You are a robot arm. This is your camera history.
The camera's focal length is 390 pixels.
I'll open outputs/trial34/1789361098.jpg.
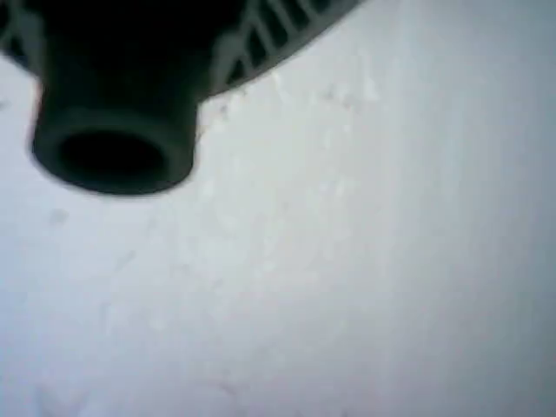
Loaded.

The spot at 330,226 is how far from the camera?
23.8 centimetres.

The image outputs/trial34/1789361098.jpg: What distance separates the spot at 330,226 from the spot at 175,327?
11.6 centimetres.

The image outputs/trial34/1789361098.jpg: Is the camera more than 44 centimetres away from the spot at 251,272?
No.

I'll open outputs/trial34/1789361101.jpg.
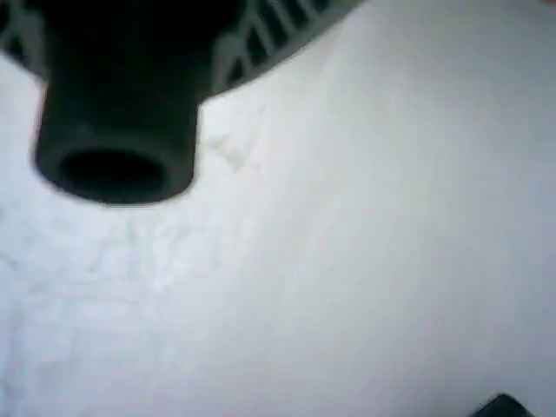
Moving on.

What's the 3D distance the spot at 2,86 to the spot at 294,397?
26.0 centimetres.

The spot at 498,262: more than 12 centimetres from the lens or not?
Yes.

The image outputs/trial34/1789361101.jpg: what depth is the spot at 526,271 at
26.0 centimetres.

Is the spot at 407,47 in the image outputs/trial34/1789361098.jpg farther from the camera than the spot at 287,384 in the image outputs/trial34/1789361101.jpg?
No.

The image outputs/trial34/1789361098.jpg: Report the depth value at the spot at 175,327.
24.6 centimetres.

